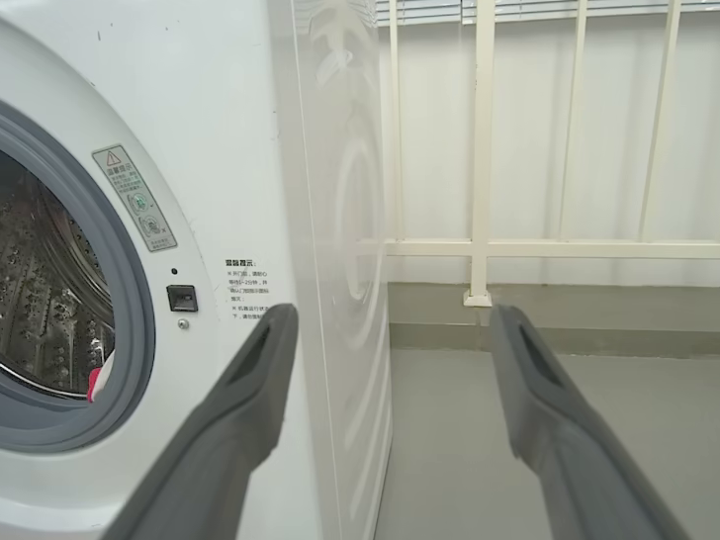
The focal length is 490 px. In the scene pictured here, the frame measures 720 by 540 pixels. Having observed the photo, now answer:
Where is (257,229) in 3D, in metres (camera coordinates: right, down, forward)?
(-0.071, -0.027, 0.340)

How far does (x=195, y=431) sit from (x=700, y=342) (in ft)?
4.457

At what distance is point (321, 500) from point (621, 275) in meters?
1.276

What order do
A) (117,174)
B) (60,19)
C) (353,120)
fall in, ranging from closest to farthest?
(60,19), (117,174), (353,120)

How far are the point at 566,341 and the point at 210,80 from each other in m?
1.116

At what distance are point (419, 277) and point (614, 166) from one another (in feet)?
2.065

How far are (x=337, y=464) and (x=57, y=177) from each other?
0.348m

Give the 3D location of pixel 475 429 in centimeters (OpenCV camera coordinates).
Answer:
(22.7, 31.9, 95.0)

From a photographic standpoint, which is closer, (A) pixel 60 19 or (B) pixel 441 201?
(A) pixel 60 19

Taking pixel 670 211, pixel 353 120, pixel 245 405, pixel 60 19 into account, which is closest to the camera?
pixel 245 405

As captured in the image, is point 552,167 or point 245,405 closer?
point 245,405

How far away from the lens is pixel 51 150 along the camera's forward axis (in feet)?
1.210

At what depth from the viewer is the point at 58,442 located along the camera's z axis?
470mm

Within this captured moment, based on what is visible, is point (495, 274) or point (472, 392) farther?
point (495, 274)

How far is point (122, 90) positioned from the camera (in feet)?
1.066

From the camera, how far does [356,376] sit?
568 mm

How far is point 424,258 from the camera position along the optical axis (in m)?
1.482

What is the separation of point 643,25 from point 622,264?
634mm

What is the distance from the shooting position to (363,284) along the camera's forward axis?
597 millimetres

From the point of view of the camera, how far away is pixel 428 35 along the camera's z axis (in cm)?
129.8

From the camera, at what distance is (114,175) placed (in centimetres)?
36.7

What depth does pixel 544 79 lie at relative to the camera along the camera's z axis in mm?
1265

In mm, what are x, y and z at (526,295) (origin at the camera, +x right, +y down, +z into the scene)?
(483, 75, 1395)
